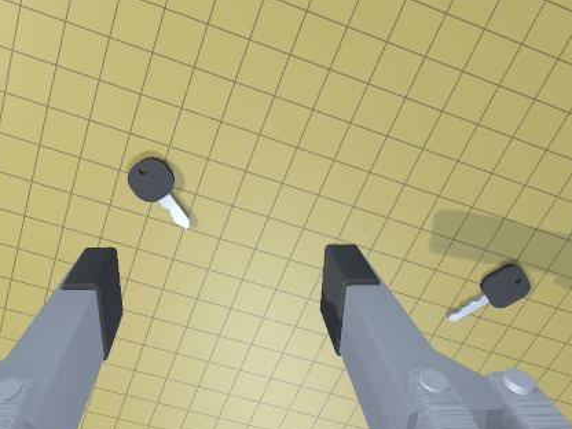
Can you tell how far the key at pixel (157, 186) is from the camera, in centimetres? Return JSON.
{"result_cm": 20.4}
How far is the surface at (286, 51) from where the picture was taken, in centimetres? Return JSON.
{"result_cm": 19.0}
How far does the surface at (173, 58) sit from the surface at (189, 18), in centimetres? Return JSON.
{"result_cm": 1.9}
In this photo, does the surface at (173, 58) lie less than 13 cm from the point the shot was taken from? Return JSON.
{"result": false}
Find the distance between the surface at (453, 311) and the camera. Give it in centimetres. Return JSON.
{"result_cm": 26.9}
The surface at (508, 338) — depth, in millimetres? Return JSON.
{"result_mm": 283}
